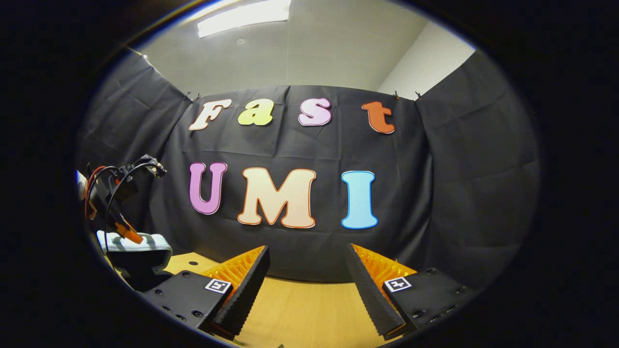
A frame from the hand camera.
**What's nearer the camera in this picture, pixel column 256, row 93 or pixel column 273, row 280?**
pixel column 273, row 280

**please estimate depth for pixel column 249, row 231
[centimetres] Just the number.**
62.2

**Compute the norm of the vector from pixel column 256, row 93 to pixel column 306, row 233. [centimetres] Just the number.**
105.1

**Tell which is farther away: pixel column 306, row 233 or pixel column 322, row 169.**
pixel column 322, row 169

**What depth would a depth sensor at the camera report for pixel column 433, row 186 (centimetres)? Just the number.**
66.8

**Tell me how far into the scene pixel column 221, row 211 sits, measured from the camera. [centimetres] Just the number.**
64.1

